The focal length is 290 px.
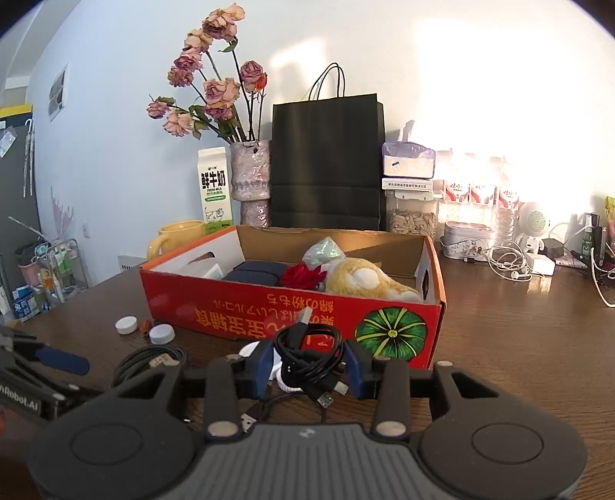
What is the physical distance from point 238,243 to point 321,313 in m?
0.31

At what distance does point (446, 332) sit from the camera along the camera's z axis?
288 mm

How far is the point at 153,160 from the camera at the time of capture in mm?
910

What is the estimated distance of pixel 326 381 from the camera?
127 millimetres

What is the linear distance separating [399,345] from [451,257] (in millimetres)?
371

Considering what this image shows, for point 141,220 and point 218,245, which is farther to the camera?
point 141,220

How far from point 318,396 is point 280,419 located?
84 mm

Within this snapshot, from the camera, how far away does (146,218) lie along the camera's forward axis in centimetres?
102.8

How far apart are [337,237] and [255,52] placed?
2.126 ft

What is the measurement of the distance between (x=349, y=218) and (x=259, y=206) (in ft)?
0.77

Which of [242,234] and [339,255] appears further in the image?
[242,234]

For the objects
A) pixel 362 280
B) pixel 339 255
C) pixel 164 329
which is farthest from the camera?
pixel 339 255

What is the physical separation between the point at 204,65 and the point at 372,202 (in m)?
0.71

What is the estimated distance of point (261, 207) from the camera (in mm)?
690

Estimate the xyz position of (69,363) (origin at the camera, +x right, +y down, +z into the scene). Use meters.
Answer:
(-0.220, 0.079, 0.186)

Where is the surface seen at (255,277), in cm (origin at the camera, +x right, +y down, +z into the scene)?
(-6.2, 0.0, 32.9)

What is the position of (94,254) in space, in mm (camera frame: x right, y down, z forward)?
(-1253, -140, 1330)

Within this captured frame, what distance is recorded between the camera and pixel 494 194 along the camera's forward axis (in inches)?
20.34

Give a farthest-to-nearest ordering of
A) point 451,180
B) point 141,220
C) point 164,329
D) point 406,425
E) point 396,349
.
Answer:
1. point 141,220
2. point 451,180
3. point 164,329
4. point 396,349
5. point 406,425

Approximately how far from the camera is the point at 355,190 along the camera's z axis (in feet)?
1.88

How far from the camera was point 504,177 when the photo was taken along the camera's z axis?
1.650 ft

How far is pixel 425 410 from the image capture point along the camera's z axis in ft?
0.62

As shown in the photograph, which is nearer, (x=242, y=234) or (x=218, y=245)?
(x=218, y=245)
